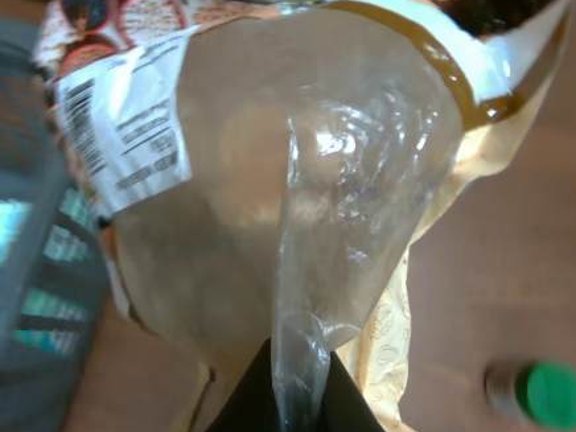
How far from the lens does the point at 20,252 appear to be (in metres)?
0.265

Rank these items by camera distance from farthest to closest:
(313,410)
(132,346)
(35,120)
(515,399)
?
(132,346), (515,399), (35,120), (313,410)

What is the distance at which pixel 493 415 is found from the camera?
501mm

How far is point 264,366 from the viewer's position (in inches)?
3.09

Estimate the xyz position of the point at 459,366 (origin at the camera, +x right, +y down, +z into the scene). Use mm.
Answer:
(207, 182, 515)

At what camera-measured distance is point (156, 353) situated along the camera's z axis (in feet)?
1.616

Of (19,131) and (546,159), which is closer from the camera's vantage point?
(19,131)

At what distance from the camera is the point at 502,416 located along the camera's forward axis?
501 millimetres

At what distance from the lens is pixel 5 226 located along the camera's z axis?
1.569 ft

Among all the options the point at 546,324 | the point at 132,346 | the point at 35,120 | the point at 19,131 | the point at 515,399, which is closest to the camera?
the point at 35,120

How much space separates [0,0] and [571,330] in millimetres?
905

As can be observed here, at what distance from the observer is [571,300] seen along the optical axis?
1.809ft

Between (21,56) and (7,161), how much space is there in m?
0.231

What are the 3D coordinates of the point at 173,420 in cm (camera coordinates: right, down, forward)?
(-12.5, 22.4, 47.2)

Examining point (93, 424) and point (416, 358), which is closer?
point (93, 424)

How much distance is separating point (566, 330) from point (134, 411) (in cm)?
53.2

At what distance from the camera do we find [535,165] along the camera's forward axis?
1.995ft

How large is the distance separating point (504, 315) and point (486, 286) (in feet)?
0.134

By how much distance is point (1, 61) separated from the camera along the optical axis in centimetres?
28.8

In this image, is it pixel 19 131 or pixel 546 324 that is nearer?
pixel 19 131

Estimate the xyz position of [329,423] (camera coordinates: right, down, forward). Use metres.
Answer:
(0.006, 0.030, 0.063)

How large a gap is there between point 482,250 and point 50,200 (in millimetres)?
504

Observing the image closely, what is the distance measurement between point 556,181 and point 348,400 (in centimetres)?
66.0
